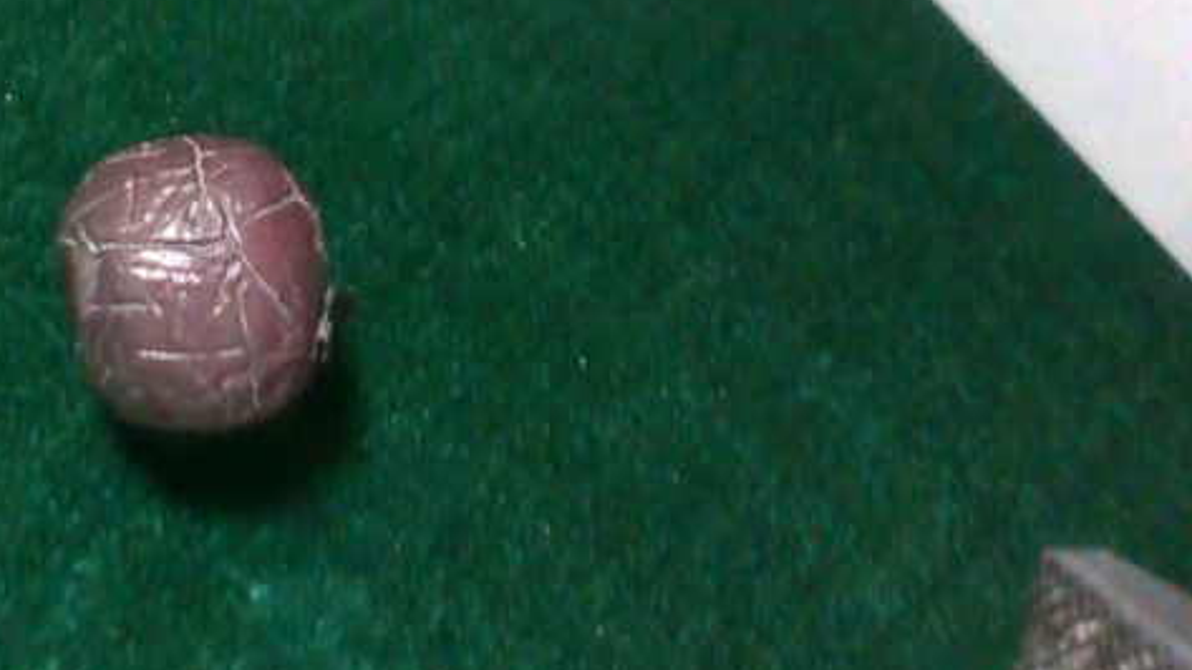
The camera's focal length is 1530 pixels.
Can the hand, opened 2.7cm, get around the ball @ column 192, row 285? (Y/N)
N.

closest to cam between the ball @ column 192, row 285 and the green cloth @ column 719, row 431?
Closer: the ball

